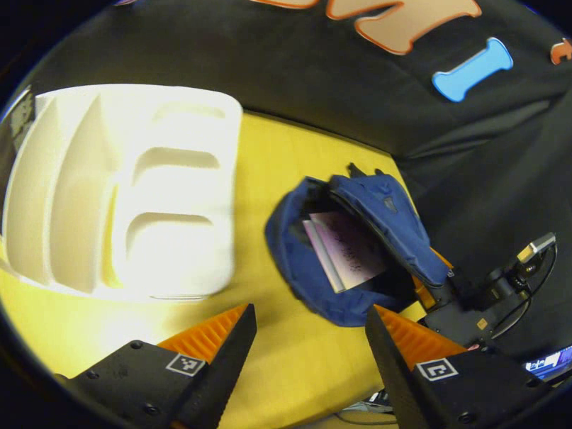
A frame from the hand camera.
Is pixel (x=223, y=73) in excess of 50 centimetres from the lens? nope
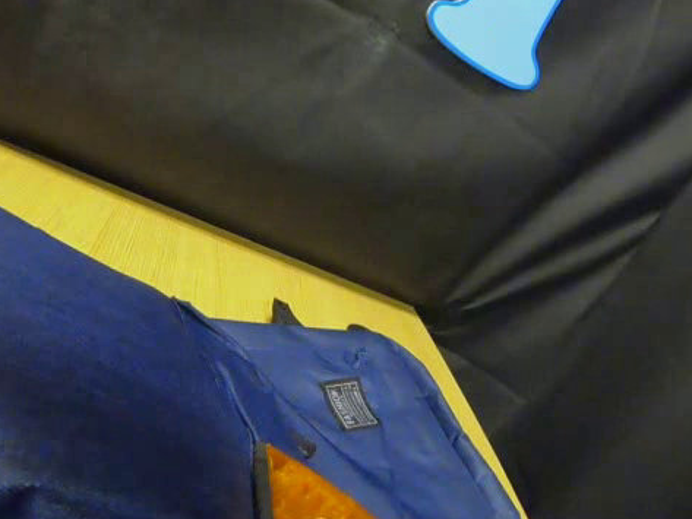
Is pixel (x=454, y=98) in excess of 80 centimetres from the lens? nope
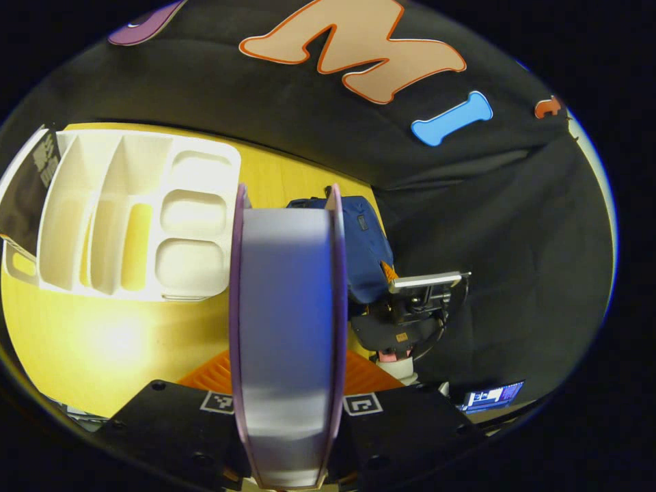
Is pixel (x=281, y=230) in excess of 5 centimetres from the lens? yep
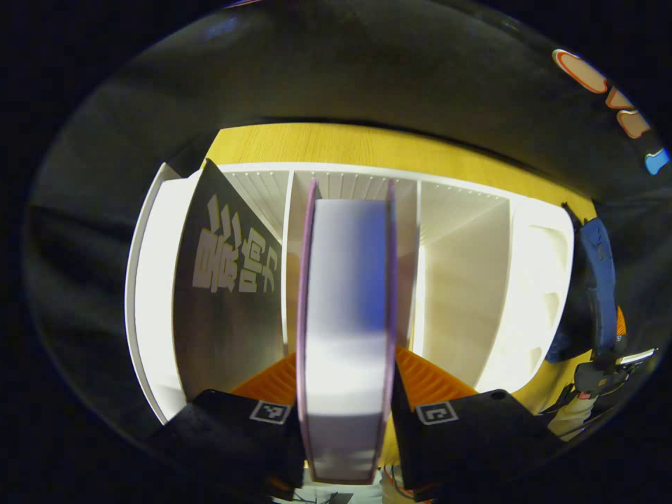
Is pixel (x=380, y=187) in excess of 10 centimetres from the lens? yep
